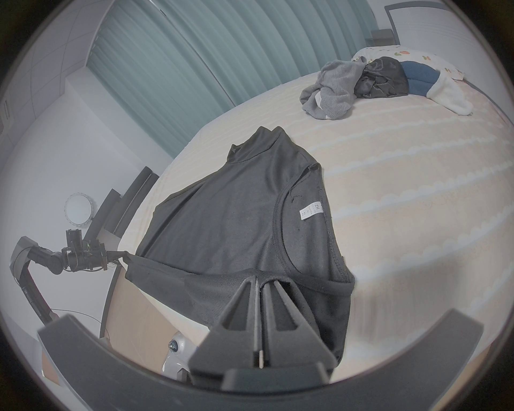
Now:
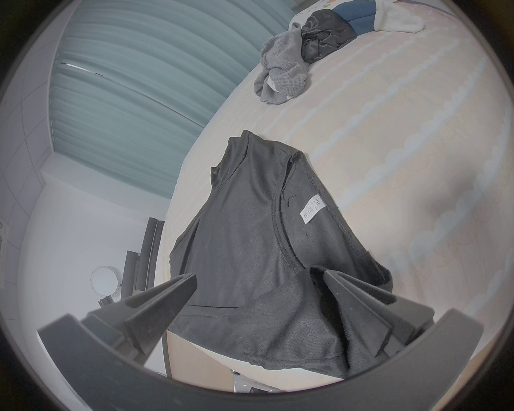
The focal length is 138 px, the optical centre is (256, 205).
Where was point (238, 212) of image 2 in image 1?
[244, 191]
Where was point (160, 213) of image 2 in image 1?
[157, 166]
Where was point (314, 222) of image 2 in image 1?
[309, 221]
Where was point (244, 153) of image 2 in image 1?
[269, 145]
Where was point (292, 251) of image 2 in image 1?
[282, 236]
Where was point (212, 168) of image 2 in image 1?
[233, 146]
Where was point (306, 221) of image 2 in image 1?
[302, 218]
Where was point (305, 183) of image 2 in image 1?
[313, 190]
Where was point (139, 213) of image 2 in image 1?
[138, 158]
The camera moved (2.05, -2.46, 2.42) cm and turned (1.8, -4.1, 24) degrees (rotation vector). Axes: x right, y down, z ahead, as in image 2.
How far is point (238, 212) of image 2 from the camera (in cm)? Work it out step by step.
In image 1: (244, 191)
Lens distortion: small
Corrected for the turn = (244, 191) rotated by (-1.8, 4.1, -24) degrees = (250, 199)
Parallax in y = 199 - 212 = -13 px
Pixels from centre = 199 - 205 = -6 px
Depth = (focal length × move down - pixels from centre × move ahead) / parallax = (138 × (-2.46) - (-6) × 2.42) / (-13) = (-339.48 - (-14.52)) / (-13) = -324.96 / (-13) = 25.0 cm
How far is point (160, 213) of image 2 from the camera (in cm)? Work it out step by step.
In image 1: (157, 166)
Lens distortion: too large to triangulate
Estimated depth ≈ 217.5 cm
